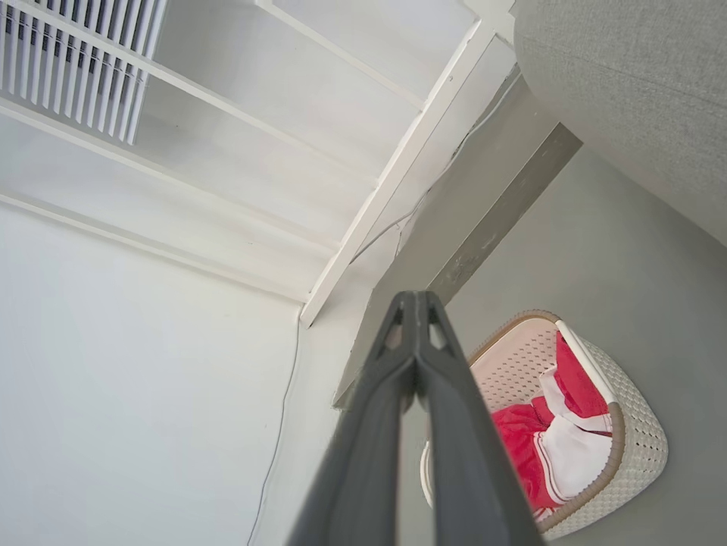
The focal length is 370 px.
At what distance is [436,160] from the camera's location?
3.395ft

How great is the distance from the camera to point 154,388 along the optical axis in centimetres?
93.5

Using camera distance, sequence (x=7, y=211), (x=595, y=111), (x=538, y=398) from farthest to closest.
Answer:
(x=7, y=211) > (x=538, y=398) > (x=595, y=111)

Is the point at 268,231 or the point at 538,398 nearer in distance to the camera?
the point at 538,398

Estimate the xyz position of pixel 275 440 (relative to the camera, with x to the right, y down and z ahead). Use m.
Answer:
(-0.235, 0.453, 1.034)

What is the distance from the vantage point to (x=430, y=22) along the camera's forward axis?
2.807 ft

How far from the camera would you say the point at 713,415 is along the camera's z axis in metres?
0.336

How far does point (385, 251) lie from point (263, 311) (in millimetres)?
405

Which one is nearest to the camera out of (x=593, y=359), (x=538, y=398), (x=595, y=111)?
(x=595, y=111)

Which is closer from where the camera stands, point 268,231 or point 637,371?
point 637,371

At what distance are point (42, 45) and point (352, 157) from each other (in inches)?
25.78

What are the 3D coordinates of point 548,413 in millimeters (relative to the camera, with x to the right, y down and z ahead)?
(249, 189, 471)

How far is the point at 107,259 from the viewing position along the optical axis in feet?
2.988

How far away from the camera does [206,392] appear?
3.208ft

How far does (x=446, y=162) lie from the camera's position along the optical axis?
1.037 metres

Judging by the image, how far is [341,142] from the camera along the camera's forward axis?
3.329ft

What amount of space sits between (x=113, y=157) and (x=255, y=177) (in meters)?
0.343

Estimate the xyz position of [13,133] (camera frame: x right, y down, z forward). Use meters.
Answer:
(-0.758, -0.303, 0.845)

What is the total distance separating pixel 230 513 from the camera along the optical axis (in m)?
0.987

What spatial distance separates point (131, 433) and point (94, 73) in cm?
77.2

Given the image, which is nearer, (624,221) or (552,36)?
(552,36)

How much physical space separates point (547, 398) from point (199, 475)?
34.80 inches

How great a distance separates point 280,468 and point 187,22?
1.119 metres
